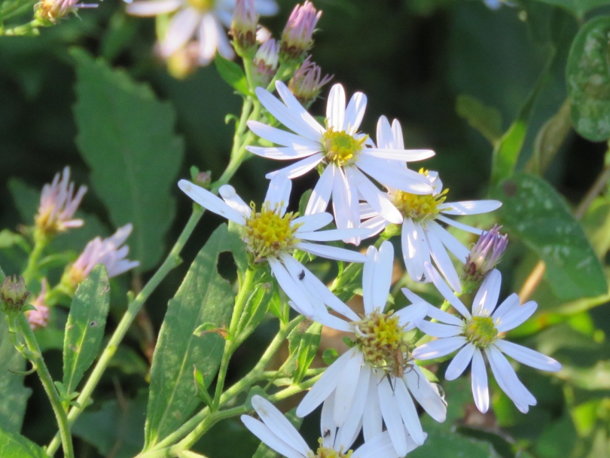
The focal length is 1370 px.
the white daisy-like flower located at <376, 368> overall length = 2.6 cm
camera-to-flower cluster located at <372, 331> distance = 18.1 cm
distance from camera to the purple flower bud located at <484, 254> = 19.5 cm
